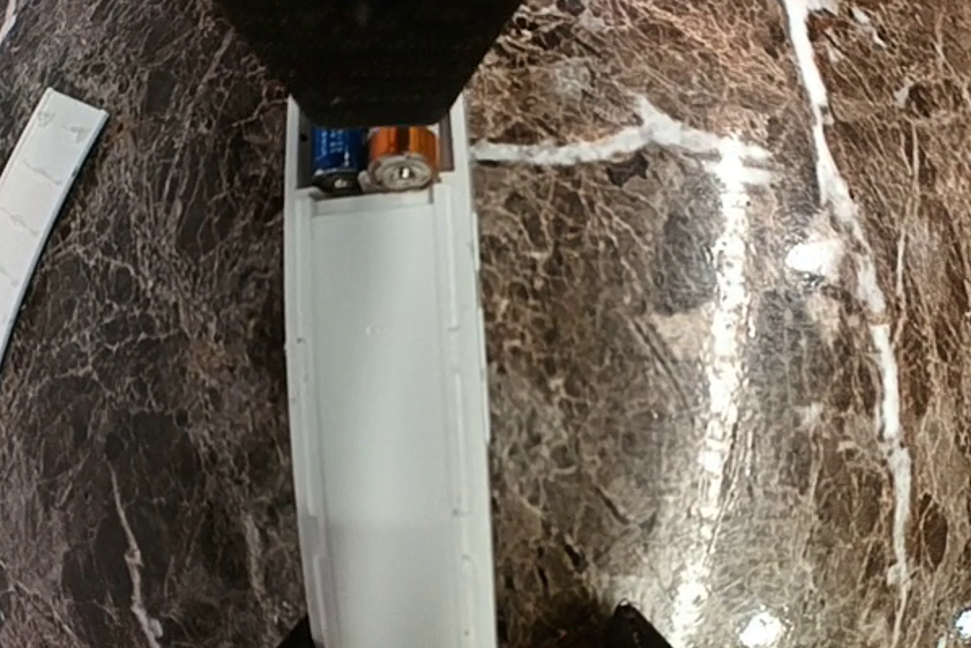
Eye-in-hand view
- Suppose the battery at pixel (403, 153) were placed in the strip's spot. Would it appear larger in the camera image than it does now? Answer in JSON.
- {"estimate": "no"}
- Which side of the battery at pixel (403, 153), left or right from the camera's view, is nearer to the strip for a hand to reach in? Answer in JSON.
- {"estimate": "left"}
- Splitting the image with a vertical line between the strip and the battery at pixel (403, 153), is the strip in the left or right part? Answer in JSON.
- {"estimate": "left"}
